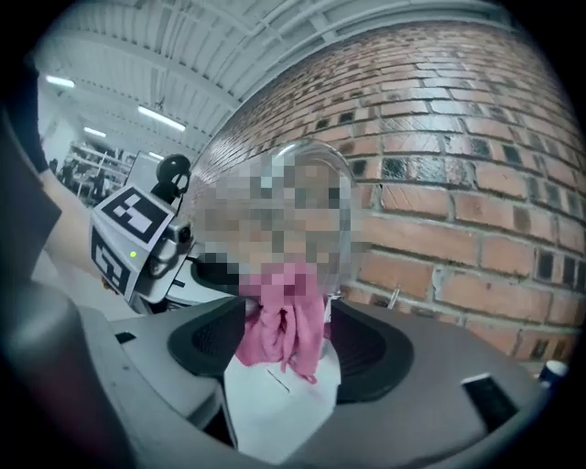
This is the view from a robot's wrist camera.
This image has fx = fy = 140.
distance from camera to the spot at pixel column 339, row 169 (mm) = 132
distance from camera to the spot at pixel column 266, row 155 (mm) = 511
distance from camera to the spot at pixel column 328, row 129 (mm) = 330
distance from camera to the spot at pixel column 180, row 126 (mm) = 1850
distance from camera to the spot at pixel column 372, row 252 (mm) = 209
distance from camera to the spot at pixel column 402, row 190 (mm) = 192
